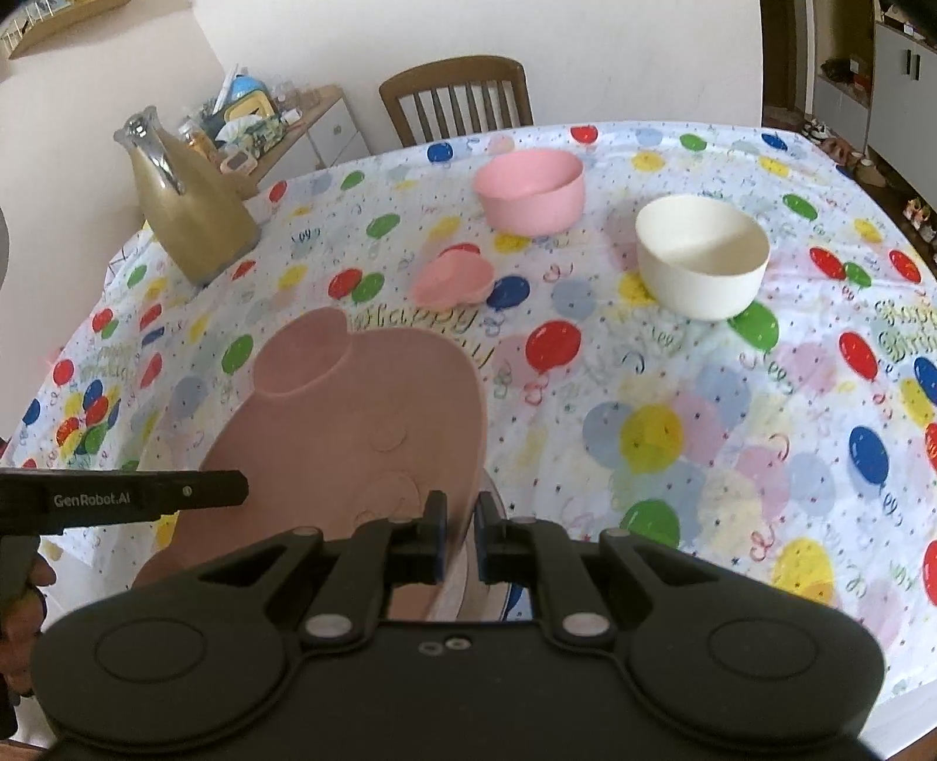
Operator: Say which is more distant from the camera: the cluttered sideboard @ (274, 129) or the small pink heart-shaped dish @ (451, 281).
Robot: The cluttered sideboard
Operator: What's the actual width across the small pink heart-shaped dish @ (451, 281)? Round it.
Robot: About 8 centimeters
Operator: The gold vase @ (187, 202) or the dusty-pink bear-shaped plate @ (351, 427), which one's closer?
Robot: The dusty-pink bear-shaped plate
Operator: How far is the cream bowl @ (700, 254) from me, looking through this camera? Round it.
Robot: About 33 centimeters
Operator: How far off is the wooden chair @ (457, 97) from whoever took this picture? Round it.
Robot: About 106 centimeters
